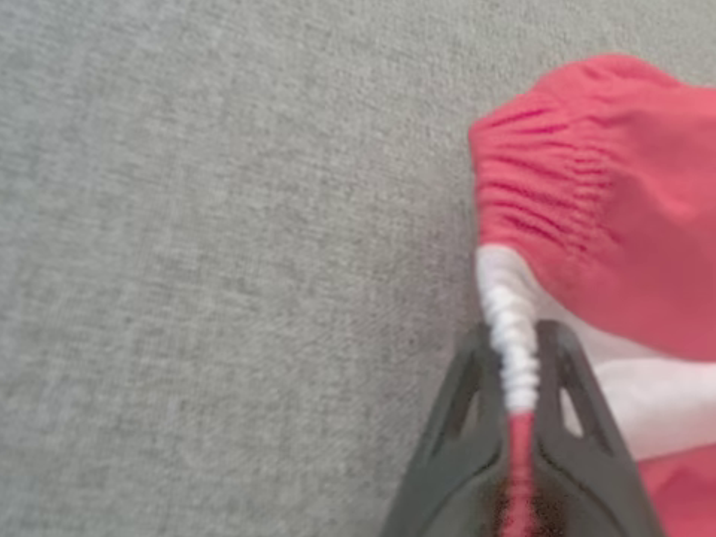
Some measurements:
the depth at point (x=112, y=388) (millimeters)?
About 102mm from the camera.
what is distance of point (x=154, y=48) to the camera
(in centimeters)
The depth is 13.8cm.
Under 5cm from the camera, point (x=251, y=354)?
no
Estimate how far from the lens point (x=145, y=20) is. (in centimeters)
Point (x=145, y=20) sits about 14.1cm away.
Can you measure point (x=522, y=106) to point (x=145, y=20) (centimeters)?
Looks like 6.9cm.
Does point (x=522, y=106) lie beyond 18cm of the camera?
no
